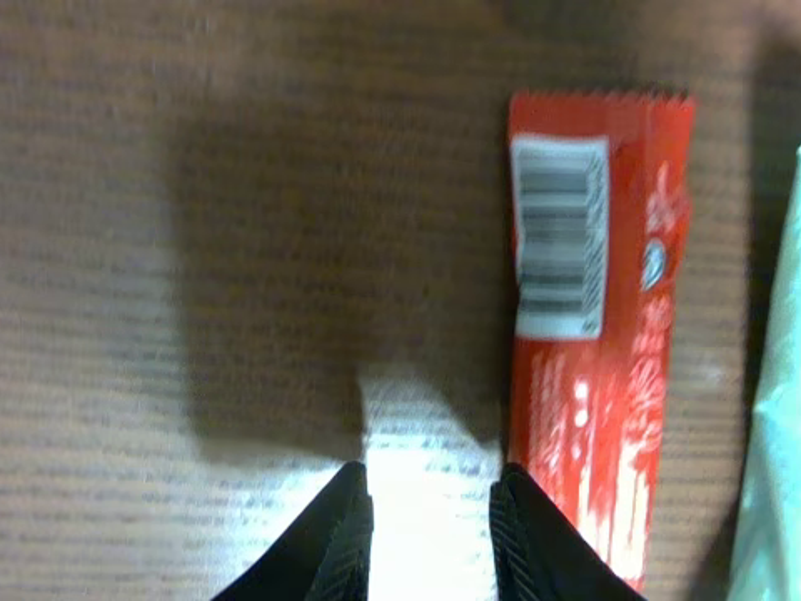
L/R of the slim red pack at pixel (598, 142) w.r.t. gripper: right
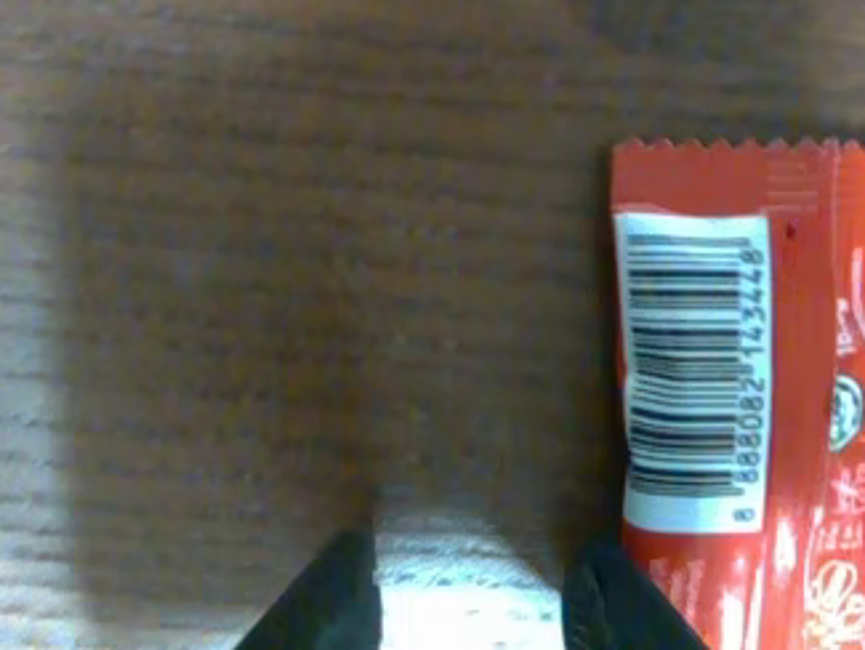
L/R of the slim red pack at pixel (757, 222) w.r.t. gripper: right
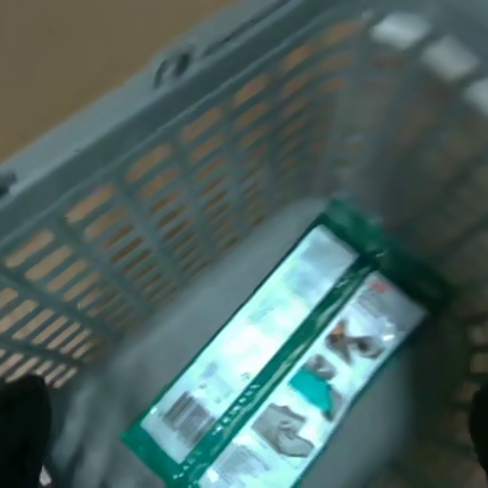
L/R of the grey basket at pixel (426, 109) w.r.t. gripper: right
